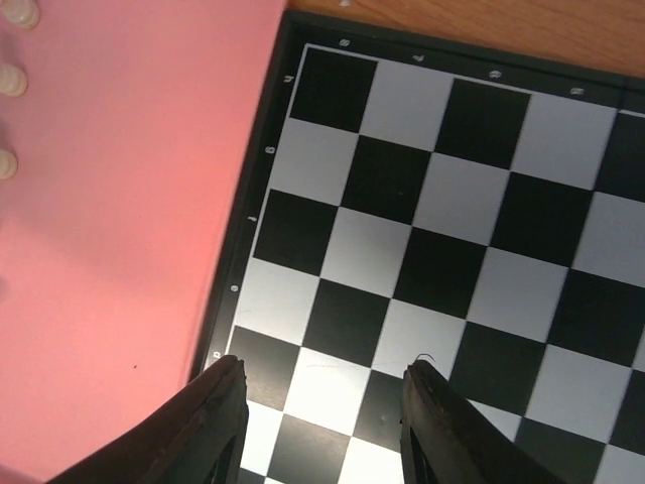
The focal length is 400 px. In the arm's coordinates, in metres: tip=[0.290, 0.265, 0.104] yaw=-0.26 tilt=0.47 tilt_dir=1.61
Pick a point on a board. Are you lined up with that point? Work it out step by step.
Board: pixel (439, 201)
Going straight down, the gripper lands at: (354, 320)
Offset right in the picture ≈ 0.035 m
Offset up in the picture ≈ 0.050 m
Picture right, in the arm's axes = (cos(yaw), sin(yaw)) = (cos(-0.26), sin(-0.26)) = (0.966, -0.257)
Picture up, in the arm's axes = (-sin(yaw), cos(yaw)) = (0.257, 0.966)
Move = offset right × picture right + offset up × picture up = 0.035 × (0.966, -0.257) + 0.050 × (0.257, 0.966) = (0.047, 0.039) m
Target = tip + move = (0.290, 0.265) + (0.047, 0.039) = (0.337, 0.304) m
Length of the move = √(0.047² + 0.039²) = 0.061 m
Lined up (within 0.02 m)? 0.061 ≥ 0.02, so no
